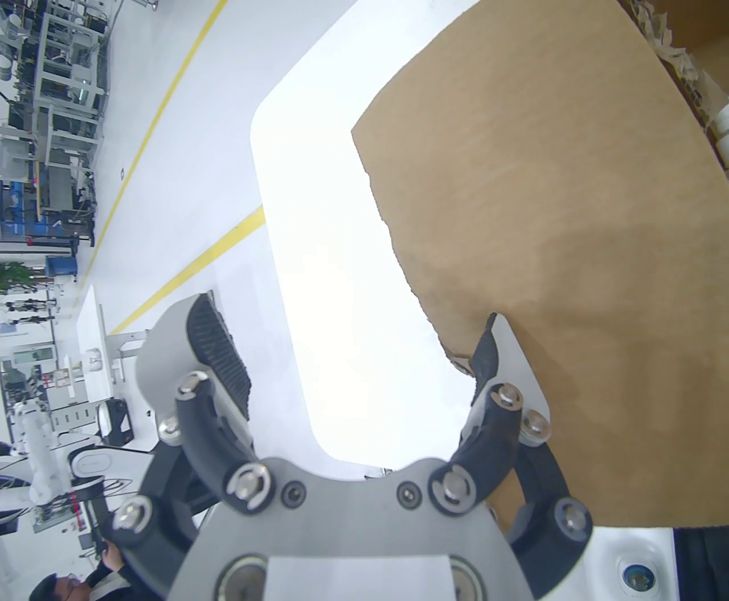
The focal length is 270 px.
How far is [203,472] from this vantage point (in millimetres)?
62

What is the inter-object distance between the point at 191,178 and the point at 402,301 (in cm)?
209.9

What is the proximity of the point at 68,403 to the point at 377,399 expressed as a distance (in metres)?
5.22

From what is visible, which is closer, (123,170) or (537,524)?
(537,524)

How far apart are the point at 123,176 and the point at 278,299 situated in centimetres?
281.1

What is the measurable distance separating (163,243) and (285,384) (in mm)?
1728

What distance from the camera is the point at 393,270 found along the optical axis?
32.3cm

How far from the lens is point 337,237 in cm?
36.7

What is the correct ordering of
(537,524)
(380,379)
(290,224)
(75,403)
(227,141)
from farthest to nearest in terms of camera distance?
(75,403), (227,141), (290,224), (380,379), (537,524)

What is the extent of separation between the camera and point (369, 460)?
1.213ft

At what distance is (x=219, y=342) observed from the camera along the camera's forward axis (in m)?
0.10

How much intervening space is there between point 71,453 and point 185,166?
184.6 cm

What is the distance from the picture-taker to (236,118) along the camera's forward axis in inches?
57.57

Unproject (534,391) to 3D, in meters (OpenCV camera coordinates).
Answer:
(0.057, 0.028, 0.084)

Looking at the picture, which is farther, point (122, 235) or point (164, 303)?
point (122, 235)

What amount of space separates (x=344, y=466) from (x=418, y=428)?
3.510 ft

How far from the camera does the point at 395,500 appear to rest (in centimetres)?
5.5

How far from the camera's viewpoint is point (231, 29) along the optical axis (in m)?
1.44

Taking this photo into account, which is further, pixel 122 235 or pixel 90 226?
pixel 90 226

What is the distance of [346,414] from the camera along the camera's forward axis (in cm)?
38.7

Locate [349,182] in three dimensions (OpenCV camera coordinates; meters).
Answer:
(-0.006, -0.154, 0.346)

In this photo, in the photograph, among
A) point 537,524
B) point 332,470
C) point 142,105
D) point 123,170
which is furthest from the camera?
point 123,170

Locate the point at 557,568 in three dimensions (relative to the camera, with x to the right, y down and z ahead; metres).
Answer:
(0.045, 0.058, 0.053)
